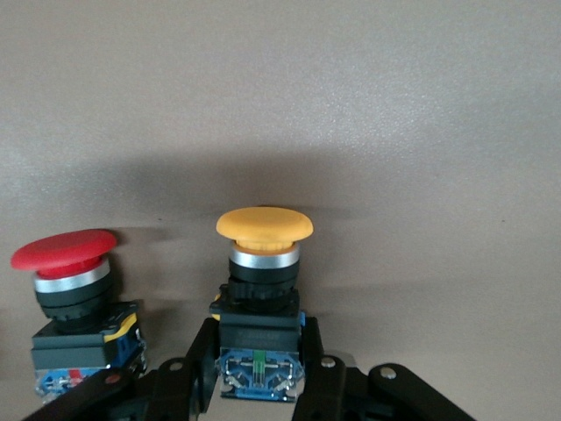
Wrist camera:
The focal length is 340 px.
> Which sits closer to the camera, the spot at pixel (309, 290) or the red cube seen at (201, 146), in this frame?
I don't see a red cube.
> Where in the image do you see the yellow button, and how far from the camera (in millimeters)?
(263, 263), 134 millimeters
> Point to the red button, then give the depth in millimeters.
(66, 272), 142 millimeters
